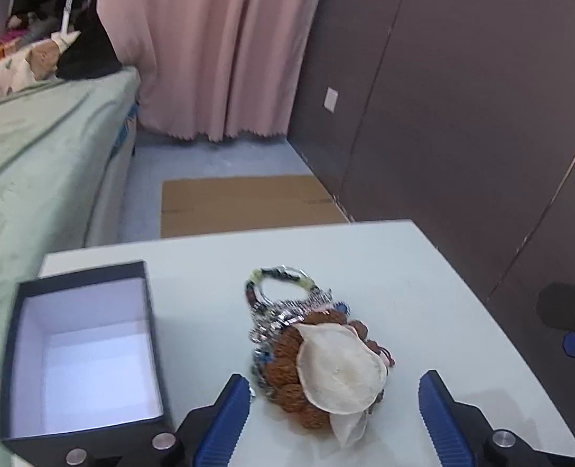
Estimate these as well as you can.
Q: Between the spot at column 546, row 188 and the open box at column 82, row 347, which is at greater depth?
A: It would be the spot at column 546, row 188.
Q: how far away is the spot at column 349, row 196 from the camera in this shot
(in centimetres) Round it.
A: The spot at column 349, row 196 sits about 124 centimetres away.
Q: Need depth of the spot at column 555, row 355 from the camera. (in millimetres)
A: The camera is 462 millimetres from the spot at column 555, row 355.
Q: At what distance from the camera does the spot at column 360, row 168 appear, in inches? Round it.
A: About 45 inches from the camera.
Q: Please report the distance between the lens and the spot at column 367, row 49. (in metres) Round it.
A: Somewhere near 1.05 metres.
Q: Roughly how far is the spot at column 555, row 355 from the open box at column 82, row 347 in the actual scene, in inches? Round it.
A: They're about 30 inches apart.
